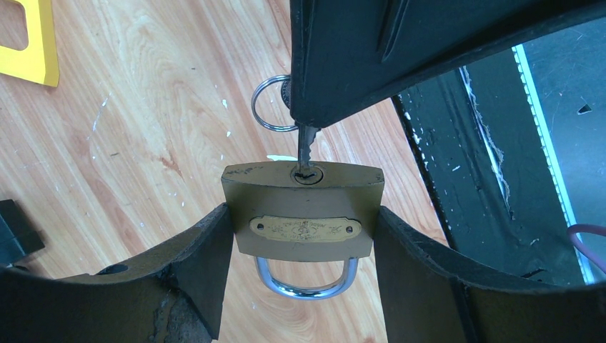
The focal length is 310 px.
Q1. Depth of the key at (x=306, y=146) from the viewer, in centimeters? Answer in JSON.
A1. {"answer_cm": 12.3}

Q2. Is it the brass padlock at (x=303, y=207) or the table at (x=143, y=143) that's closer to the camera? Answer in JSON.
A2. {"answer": "brass padlock"}

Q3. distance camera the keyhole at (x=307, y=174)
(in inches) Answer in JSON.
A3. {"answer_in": 5.0}

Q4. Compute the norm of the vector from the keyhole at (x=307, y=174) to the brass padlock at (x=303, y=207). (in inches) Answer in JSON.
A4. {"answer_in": 0.6}

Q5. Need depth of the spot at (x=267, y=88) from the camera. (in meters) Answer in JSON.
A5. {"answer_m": 0.269}

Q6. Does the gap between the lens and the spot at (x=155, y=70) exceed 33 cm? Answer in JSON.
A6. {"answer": false}

